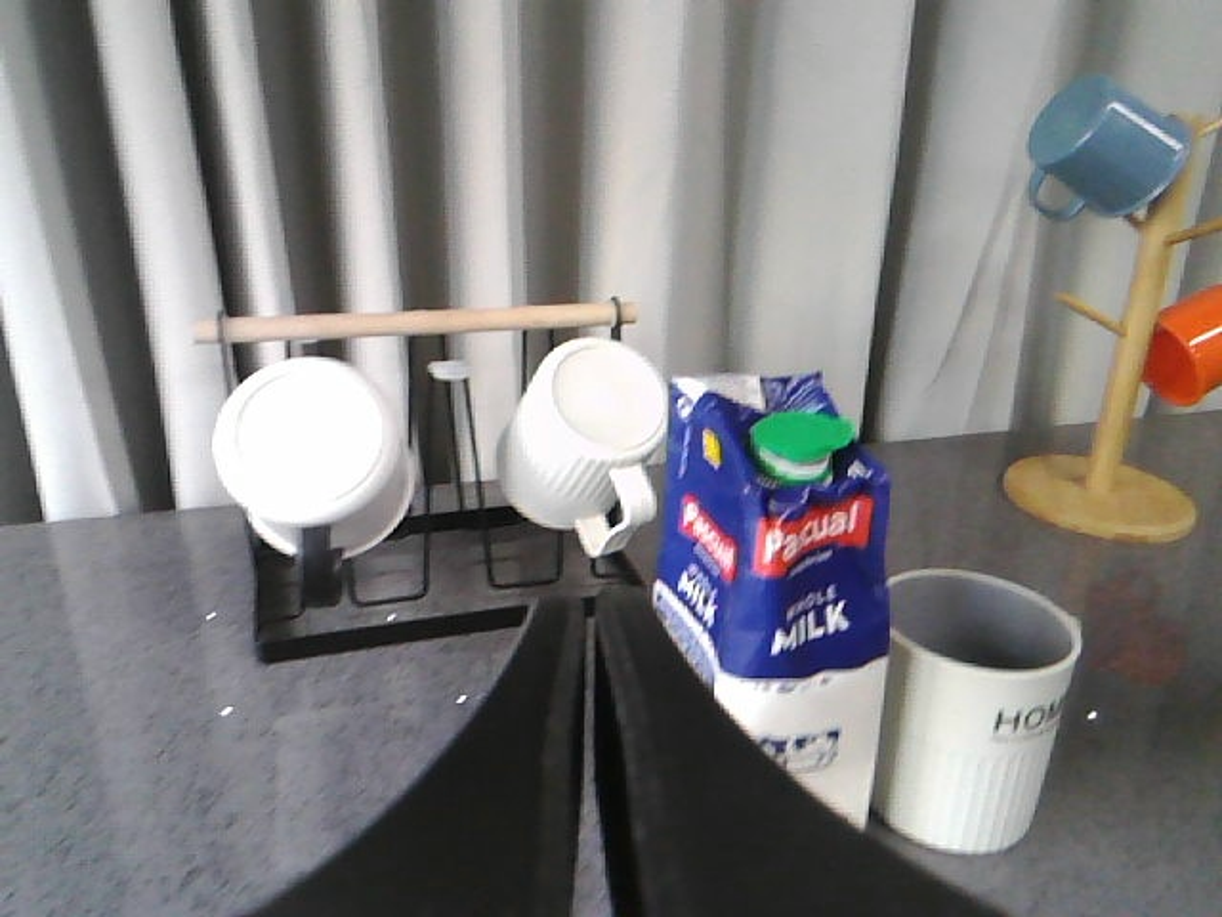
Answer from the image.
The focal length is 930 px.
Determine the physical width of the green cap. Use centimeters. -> Just about 2.9 centimetres.
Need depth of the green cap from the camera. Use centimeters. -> I'd say 32.1 centimetres.
